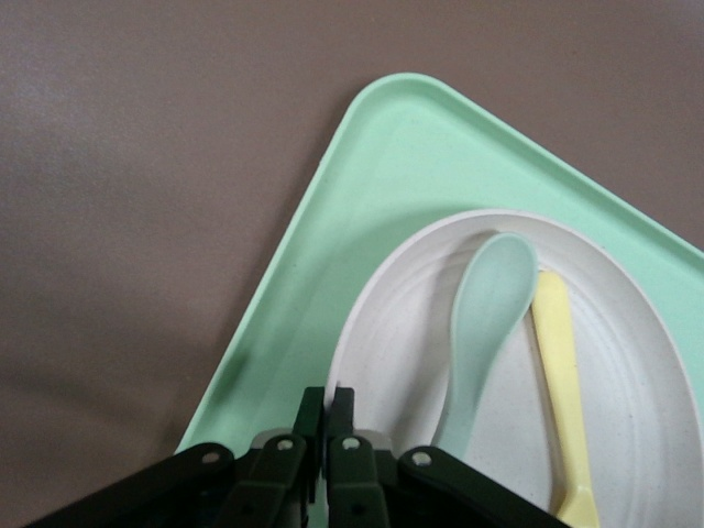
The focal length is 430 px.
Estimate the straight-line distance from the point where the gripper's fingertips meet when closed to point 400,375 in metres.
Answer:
0.044

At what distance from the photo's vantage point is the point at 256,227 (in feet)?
0.618

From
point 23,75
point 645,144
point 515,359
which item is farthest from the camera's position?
point 645,144

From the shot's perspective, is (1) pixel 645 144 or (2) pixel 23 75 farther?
(1) pixel 645 144

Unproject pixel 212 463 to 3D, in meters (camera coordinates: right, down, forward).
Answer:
(-0.036, 0.050, 0.108)

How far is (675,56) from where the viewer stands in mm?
238

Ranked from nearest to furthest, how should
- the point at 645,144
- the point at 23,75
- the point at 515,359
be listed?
1. the point at 23,75
2. the point at 515,359
3. the point at 645,144

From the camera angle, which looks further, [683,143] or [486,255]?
[683,143]

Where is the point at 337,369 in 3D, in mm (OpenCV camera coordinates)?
(-7, 38, 162)

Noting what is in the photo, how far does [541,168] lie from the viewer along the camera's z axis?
0.214 metres

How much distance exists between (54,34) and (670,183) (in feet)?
1.016

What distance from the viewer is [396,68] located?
0.662ft

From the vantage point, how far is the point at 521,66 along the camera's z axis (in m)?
0.217

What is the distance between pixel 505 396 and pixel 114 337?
0.177 m

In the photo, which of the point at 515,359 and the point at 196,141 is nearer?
the point at 196,141

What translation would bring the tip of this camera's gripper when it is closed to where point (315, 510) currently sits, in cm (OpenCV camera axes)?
(-0.6, 3.4, 0.4)

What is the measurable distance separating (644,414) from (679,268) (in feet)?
0.285

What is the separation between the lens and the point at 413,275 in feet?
0.630

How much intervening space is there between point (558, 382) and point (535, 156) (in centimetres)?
11.0

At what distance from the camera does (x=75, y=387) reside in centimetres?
17.3

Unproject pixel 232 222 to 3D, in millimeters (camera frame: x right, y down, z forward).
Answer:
(-54, -20, 186)

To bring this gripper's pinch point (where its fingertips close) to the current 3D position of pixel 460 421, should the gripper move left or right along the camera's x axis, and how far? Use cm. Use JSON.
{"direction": "right", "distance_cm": 5.8}

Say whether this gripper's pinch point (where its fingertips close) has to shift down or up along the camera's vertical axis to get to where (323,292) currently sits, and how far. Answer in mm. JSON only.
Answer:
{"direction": "up", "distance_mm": 52}

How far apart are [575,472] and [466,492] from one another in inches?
5.35

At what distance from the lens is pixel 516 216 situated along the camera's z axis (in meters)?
0.191

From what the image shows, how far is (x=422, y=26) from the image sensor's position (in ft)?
0.670

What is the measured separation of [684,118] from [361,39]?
0.191 metres
